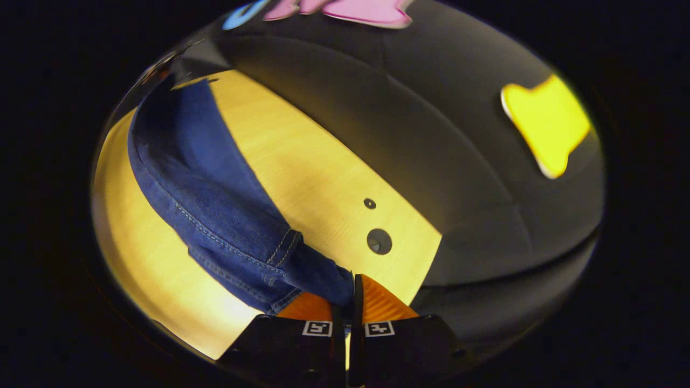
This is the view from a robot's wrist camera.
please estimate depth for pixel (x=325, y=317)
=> It's roughly 7.3 cm from the lens.
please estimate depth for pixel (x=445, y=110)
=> It's roughly 19.0 cm from the lens.
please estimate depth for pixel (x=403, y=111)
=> It's roughly 23.3 cm from the lens.
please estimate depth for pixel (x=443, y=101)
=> It's roughly 18.0 cm from the lens.
